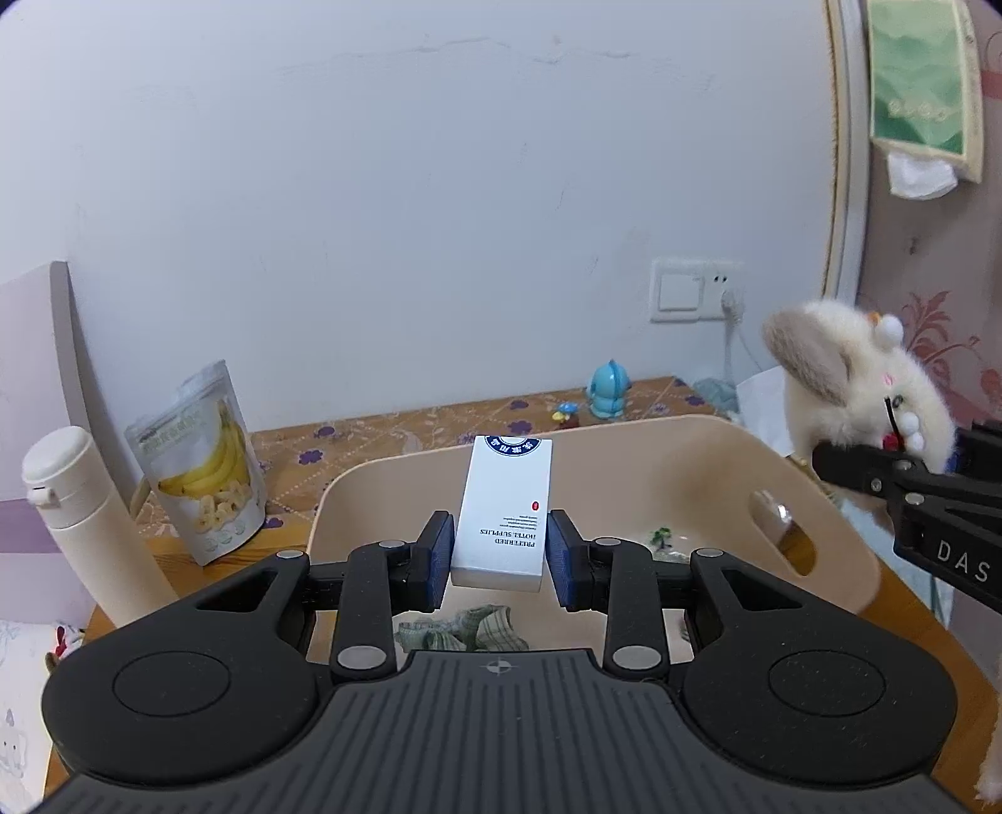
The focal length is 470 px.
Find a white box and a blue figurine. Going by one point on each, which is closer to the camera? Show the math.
White box: at (505, 514), depth: about 14.3 cm
Blue figurine: at (608, 389), depth: about 54.2 cm
Compare the depths: 14.3 < 54.2
Closer: white box
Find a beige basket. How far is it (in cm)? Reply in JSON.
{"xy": [720, 480], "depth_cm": 33.0}
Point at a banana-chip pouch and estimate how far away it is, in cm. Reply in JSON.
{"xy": [201, 464], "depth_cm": 33.9}
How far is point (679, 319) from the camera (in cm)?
63.4
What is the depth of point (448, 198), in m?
0.49
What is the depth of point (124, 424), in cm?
49.5
